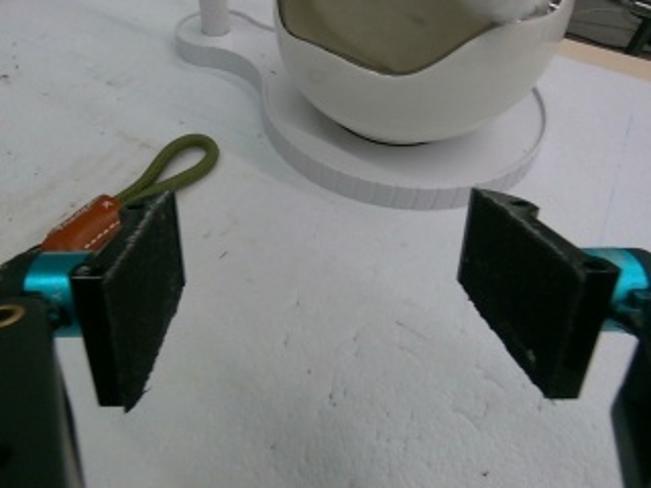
1. depth from camera for the point at (x=106, y=177)
A rough figure will do. Tell me briefly.
Roughly 228 mm from the viewpoint.
2. Identify whichever of the point at (x=548, y=31) and the point at (x=306, y=198) lies farther from the camera. Tell me briefly.
The point at (x=306, y=198) sits farther back.
3. How far do you reckon the point at (x=35, y=177) is from the point at (x=306, y=198)? A rough figure will do. Tell me briefly.
~146 mm
4. Looking at this photo, is the point at (x=35, y=177) or the point at (x=131, y=80) farther from where the picture was taken? Tell me briefly.
It's the point at (x=131, y=80).
5. quick q: the point at (x=15, y=417) farther from cam than the point at (x=1, y=88)?
No
